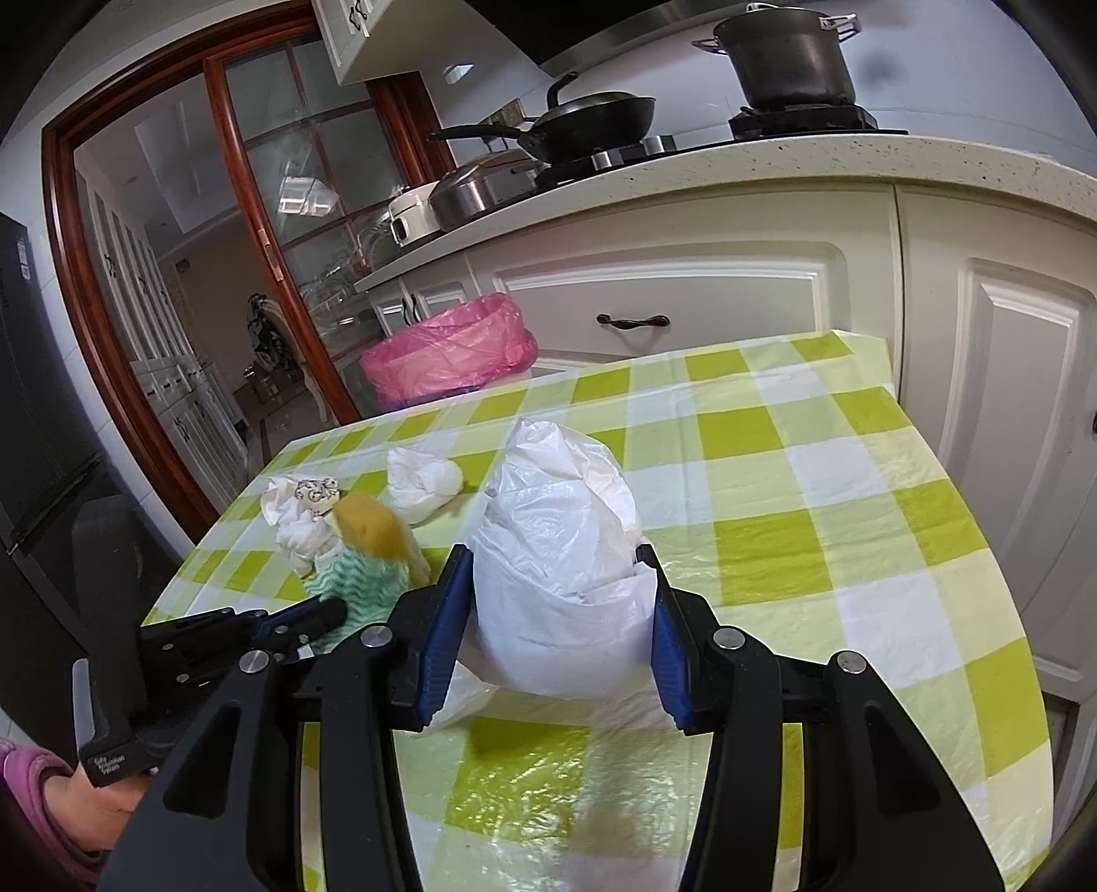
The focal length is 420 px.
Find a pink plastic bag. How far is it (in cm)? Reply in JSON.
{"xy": [478, 342], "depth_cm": 50.9}
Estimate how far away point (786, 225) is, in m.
0.328
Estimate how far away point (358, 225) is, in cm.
137.3
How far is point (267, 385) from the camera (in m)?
4.553
